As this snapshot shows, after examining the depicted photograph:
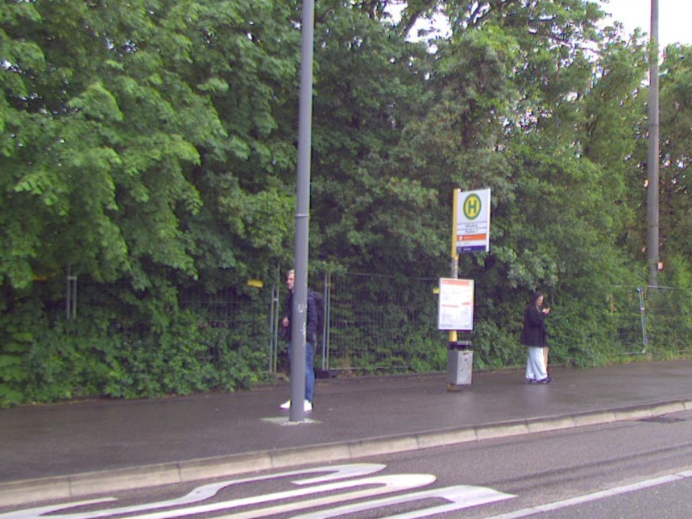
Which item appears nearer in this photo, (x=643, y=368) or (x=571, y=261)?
(x=643, y=368)

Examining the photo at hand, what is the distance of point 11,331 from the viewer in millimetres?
11805

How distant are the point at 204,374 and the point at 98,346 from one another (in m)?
1.75

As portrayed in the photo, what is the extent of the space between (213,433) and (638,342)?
15407 millimetres

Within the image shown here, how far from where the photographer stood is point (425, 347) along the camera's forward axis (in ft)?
54.6

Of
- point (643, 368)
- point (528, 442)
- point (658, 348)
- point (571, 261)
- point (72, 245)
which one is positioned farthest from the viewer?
point (658, 348)

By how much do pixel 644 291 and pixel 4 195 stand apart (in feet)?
55.2

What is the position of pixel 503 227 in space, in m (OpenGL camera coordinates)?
(3.41, 0.66, -17.09)

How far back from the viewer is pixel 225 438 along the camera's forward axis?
8.67m

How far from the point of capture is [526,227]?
57.7ft

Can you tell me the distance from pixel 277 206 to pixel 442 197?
445cm

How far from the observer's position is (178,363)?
13034mm

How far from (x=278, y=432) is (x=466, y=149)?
9526 millimetres

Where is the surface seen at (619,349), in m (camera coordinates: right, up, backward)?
(7.12, -2.24, -20.21)

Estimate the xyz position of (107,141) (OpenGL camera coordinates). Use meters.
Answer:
(-3.23, 1.54, -11.36)

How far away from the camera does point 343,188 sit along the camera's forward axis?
1569 centimetres

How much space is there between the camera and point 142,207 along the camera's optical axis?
36.2ft

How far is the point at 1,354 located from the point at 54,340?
781 millimetres

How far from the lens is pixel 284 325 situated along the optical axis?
1130 centimetres

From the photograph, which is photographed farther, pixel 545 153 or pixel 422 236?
pixel 545 153

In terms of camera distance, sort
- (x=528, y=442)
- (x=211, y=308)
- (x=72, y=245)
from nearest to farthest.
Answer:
(x=528, y=442) < (x=72, y=245) < (x=211, y=308)

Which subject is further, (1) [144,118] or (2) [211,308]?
(2) [211,308]

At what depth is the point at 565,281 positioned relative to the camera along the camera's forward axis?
19.4 meters
